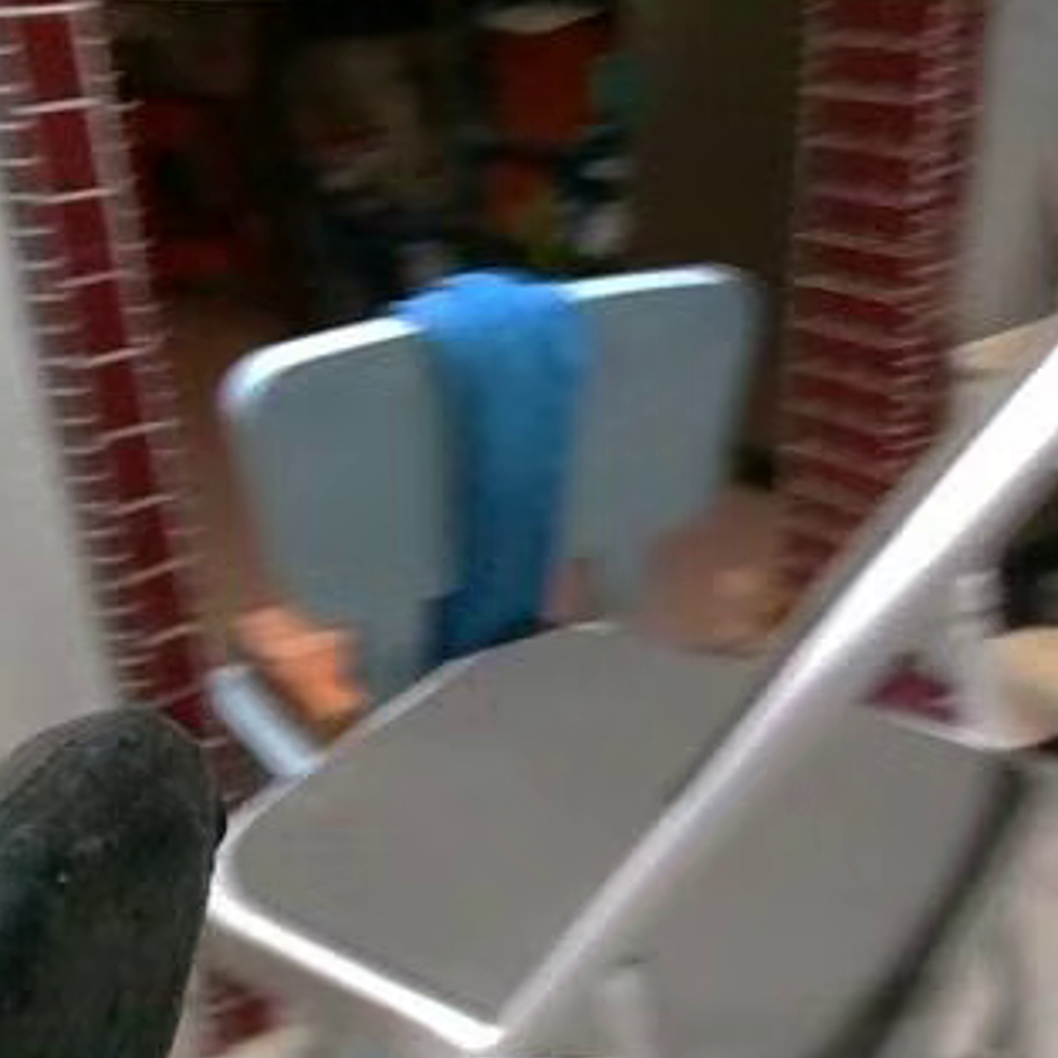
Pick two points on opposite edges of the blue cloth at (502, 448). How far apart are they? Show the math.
Physical size ≈ 24.3 cm
Edge pixels: (487, 270), (519, 637)
Apparent size = √((519 - 487)² + (637 - 270)²) = 368 px
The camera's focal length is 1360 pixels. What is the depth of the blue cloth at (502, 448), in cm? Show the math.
Distance from the camera = focal length · physical size / apparent size = 1360 · 24.3 / 368 = 89.8 cm
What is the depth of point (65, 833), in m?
0.077
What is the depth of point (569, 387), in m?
0.857
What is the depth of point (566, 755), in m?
0.834
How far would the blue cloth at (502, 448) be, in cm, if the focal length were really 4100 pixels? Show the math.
Distance from the camera = focal length · physical size / apparent size = 4100 · 24.3 / 368 = 270.7 cm
